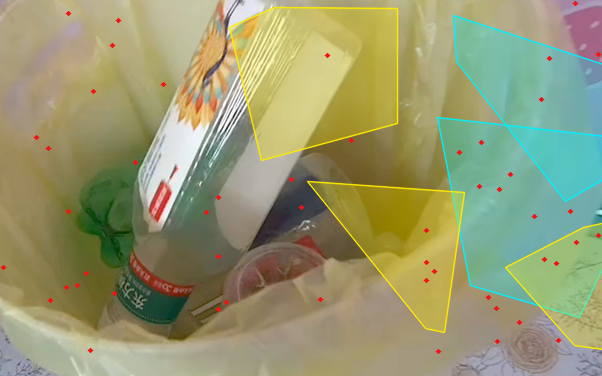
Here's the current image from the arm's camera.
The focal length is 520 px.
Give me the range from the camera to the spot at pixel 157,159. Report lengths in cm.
Approx. 26 centimeters
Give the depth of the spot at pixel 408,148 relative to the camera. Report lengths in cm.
Approx. 36 centimeters
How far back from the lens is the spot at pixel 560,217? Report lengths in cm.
Approx. 18 centimeters
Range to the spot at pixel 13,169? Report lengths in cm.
Approx. 26 centimeters
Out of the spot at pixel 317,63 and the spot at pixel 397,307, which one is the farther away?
The spot at pixel 317,63
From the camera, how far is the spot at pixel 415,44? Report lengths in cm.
Approx. 31 centimeters
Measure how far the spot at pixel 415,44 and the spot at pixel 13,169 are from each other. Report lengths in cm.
Approx. 23 centimeters
